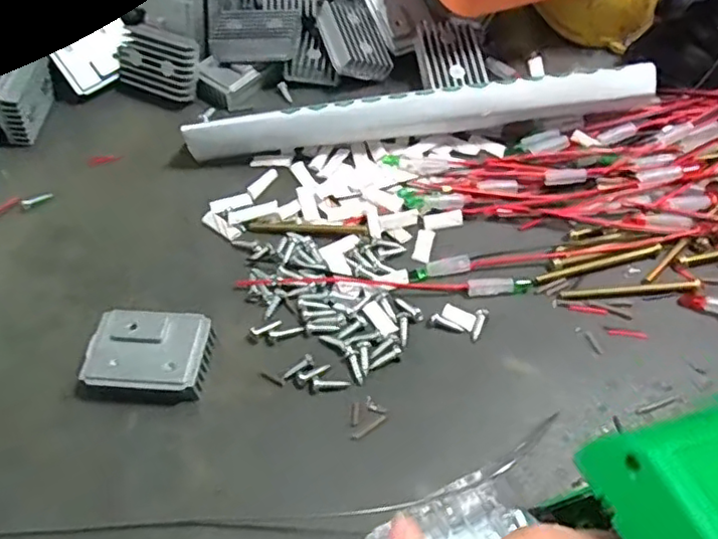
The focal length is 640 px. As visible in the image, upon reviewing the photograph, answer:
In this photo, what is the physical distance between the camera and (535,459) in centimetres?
22.5

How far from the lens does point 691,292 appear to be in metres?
0.262

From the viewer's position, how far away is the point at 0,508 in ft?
0.735

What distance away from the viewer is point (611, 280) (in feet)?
0.884

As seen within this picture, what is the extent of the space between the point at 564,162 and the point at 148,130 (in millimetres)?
218

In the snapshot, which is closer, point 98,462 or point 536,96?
point 98,462

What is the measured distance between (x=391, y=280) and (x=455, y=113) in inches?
3.66

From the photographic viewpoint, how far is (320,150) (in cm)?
32.5

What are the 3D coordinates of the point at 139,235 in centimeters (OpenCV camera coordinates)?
(-10.4, -1.6, 30.0)

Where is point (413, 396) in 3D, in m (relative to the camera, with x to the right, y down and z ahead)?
(0.021, 0.048, 0.242)

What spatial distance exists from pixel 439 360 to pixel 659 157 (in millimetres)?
149

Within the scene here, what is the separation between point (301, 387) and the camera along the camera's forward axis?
0.810 ft

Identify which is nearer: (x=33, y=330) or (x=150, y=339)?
(x=150, y=339)

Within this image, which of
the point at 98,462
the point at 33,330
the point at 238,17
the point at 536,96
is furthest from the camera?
the point at 238,17

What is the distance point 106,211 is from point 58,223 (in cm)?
2.3

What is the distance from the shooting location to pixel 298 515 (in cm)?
21.7

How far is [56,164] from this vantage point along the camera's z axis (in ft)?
1.086

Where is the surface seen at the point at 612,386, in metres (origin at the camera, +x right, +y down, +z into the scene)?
(0.096, 0.044, 0.241)

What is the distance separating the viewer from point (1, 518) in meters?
0.222

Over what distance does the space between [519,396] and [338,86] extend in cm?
20.3

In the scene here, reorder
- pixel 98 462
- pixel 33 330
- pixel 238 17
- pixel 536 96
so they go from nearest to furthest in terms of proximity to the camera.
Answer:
pixel 98 462 → pixel 33 330 → pixel 536 96 → pixel 238 17

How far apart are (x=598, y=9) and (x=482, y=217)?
0.145m

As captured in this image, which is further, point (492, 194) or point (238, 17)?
point (238, 17)
